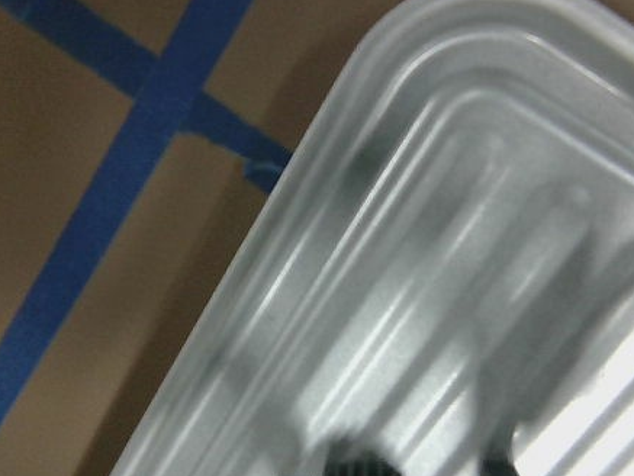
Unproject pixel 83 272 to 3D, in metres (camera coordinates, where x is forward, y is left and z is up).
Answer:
(0.149, 0.051, -0.007)

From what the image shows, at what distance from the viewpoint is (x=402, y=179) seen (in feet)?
0.436

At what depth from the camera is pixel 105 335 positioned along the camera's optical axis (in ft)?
0.503

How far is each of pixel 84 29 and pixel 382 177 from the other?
6.4cm

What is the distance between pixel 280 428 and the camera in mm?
154

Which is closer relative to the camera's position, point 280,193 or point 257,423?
point 280,193

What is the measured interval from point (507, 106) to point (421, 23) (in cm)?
2.3

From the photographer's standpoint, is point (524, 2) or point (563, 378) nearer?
point (524, 2)

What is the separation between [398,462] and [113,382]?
68 mm

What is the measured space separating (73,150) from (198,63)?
0.032 m

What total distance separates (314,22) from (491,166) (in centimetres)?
4.3

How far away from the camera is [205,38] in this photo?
0.429 ft

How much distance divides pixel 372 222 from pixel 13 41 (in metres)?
0.079

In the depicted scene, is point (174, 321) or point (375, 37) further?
point (174, 321)

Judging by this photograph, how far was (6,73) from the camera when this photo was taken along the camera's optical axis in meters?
0.138

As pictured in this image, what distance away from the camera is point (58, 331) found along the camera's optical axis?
0.155 metres

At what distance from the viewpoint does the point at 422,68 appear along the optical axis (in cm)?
12.4

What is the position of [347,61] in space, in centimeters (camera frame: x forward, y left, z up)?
(12.5, -0.6, 3.2)

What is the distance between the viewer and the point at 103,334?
6.03 inches

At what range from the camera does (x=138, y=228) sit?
5.68 inches

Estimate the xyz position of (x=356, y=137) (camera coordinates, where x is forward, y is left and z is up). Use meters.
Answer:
(0.130, -0.008, 0.019)
